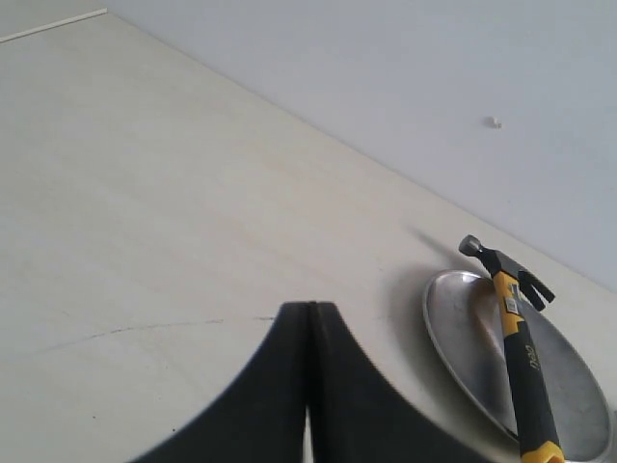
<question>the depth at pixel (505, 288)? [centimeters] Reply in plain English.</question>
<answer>The camera is separated from pixel (505, 288) by 48.4 cm.</answer>
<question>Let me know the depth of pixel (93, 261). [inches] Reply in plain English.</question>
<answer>Pixel (93, 261) lies at roughly 12.8 in from the camera.</answer>
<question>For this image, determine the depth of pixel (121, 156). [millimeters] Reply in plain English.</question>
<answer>Pixel (121, 156) appears at a camera distance of 425 mm.</answer>
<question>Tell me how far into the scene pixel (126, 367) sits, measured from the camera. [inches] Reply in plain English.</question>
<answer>Looking through the camera, pixel (126, 367) is about 11.0 in away.</answer>
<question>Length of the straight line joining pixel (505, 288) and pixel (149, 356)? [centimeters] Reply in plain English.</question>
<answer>The real-world distance between pixel (505, 288) and pixel (149, 356) is approximately 35.4 cm.</answer>
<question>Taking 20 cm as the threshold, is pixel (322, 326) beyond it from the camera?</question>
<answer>Nope.</answer>
